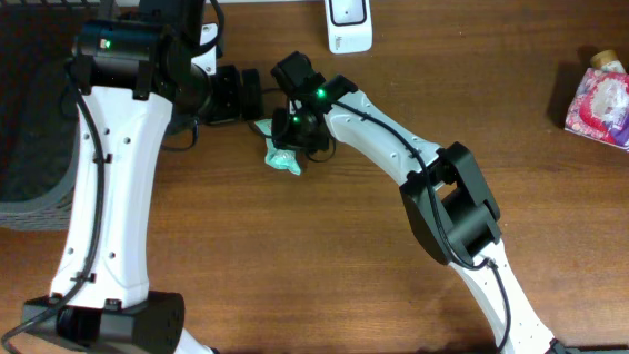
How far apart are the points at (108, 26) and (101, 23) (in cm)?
0.7
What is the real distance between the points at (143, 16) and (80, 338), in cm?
30.3
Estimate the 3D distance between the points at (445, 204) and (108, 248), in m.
0.367
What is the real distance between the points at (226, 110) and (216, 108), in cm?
1.2
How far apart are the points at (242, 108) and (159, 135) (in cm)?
16.0
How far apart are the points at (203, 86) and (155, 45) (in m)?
0.131
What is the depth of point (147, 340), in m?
0.423
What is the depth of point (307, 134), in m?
0.822
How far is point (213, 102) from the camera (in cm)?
58.2
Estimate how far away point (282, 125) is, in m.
0.859
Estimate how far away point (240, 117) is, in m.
0.596
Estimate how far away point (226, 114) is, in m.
0.593
